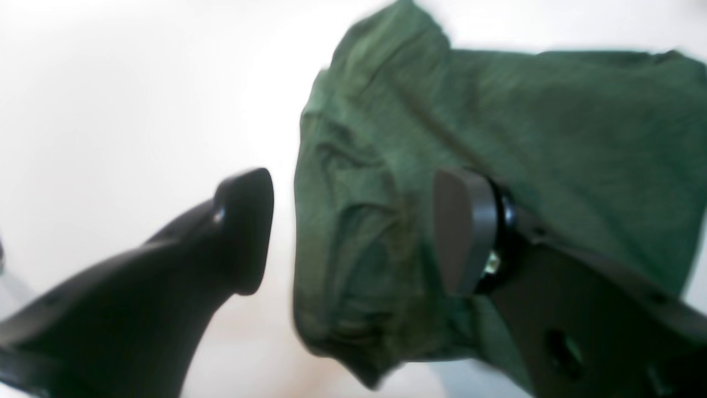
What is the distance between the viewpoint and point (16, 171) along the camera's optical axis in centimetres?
24.3

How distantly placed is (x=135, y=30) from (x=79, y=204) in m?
0.145

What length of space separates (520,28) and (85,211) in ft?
1.145

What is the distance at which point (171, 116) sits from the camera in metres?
0.219

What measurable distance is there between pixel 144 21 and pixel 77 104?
0.274 feet

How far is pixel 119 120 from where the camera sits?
0.735 feet

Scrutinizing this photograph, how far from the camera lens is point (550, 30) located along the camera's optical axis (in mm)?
186

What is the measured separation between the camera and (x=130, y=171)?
229mm

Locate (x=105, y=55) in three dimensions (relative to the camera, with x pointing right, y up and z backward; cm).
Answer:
(-18.6, 10.7, -21.7)

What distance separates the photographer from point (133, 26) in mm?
213

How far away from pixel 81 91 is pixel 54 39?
40mm

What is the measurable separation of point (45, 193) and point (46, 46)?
0.379 feet

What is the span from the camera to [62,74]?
0.221m

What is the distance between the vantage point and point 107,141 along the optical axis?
22.8 centimetres

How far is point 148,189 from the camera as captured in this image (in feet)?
0.750

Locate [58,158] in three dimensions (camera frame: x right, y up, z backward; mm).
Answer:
(-240, 34, -236)

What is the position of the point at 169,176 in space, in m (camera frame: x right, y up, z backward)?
(-0.143, 0.019, -0.225)
